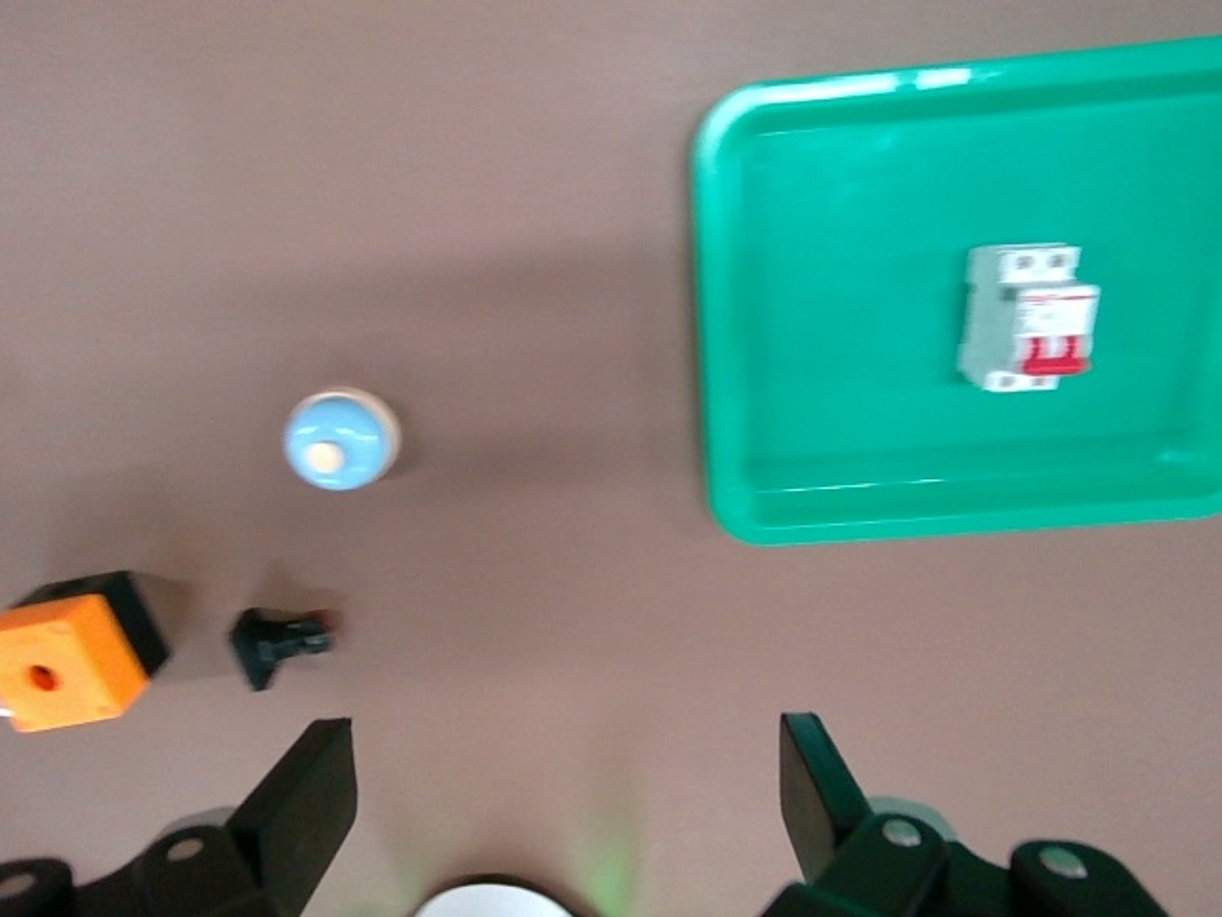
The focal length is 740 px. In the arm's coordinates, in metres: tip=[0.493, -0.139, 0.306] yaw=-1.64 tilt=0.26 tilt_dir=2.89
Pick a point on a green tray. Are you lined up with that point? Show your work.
Green tray: pixel (846, 191)
Where the gripper would land: (616, 375)
Error right in the picture ~ 0.130 m
Error up in the picture ~ 0.106 m
Picture right, in the arm's axes = (cos(yaw), sin(yaw)) = (cos(-1.64), sin(-1.64)) = (-0.069, -0.998)
Picture up, in the arm's axes = (-sin(yaw), cos(yaw)) = (0.998, -0.069)
Move = error right * picture right + error up * picture up = 0.130 * (-0.069, -0.998) + 0.106 * (0.998, -0.069) = (0.097, -0.137) m
Target = tip + move = (0.493, -0.139) + (0.097, -0.137) = (0.590, -0.276) m
Length of the move = sqrt(0.097**2 + (-0.137)**2) = 0.168 m
Lined up (within 0.02 m)? 0.168 >= 0.02, so no
